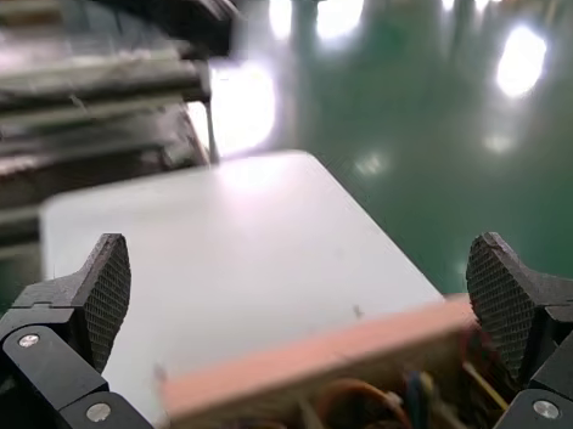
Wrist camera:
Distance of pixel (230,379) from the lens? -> Approx. 35.7 centimetres
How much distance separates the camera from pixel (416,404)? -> Approx. 34.8 centimetres
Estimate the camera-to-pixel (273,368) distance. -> Approx. 36.5 centimetres
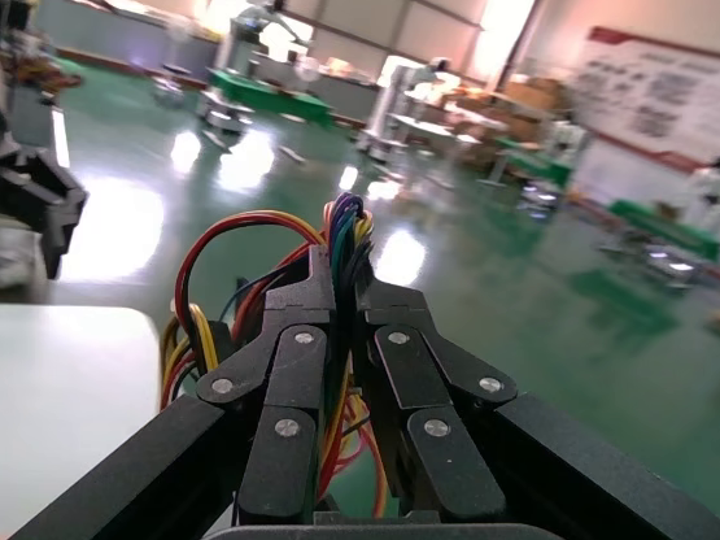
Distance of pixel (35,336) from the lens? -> Approx. 83.4 centimetres
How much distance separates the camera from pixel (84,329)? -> Approx. 89.5 centimetres
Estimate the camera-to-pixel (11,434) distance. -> Approx. 66.4 centimetres
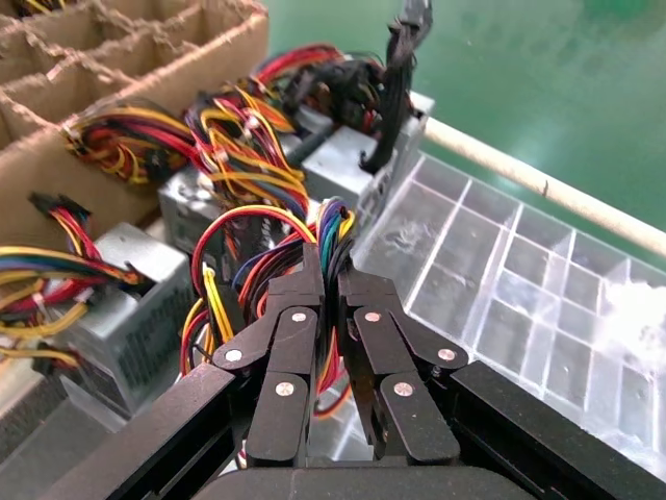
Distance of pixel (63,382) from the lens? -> Approx. 35.6 centimetres
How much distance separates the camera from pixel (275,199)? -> Approx. 30.4 centimetres
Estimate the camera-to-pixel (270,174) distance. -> Approx. 30.4 centimetres
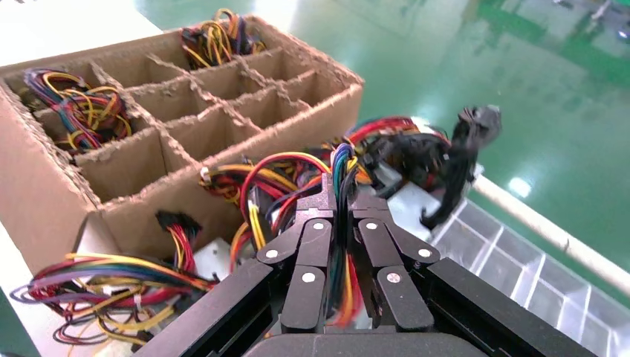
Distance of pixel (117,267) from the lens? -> Approx. 24.1 centimetres
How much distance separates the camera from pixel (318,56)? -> Approx. 52.1 centimetres
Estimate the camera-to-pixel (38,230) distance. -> Approx. 30.0 centimetres
